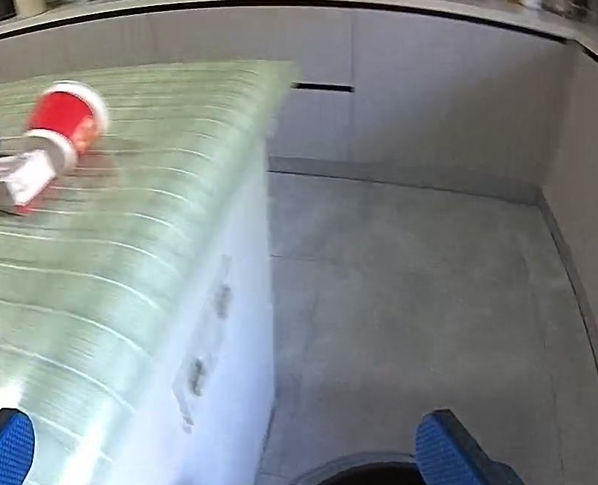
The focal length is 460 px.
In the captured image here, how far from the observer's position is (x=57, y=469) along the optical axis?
0.174 m

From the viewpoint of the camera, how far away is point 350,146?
183.6 centimetres

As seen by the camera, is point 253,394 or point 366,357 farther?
point 366,357

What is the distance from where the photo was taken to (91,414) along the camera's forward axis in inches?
7.94

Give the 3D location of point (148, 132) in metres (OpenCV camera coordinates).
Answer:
(-0.145, -0.111, 0.425)

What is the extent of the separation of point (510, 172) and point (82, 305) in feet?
6.106

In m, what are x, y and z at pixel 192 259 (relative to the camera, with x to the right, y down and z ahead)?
(-0.075, 0.012, 0.318)

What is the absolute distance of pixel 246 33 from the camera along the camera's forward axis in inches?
61.48

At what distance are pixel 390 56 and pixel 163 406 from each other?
152.4 cm

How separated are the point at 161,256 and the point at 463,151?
66.60 inches

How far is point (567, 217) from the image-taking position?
60.60 inches

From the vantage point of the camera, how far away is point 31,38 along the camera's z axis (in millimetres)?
1612

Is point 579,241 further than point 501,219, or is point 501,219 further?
point 501,219

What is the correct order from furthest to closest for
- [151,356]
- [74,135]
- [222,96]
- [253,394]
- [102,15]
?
1. [102,15]
2. [253,394]
3. [222,96]
4. [74,135]
5. [151,356]

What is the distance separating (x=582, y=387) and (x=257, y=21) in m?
1.625

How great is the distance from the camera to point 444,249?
1.615 metres

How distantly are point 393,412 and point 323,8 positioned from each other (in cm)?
131.5

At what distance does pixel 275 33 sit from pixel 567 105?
1.144 metres

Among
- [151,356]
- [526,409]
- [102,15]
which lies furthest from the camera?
[102,15]

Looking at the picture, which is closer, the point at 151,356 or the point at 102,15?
the point at 151,356

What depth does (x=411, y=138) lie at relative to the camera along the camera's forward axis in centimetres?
176.2

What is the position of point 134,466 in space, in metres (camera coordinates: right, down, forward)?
(-0.120, 0.169, 0.300)

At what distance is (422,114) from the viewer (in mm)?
1686
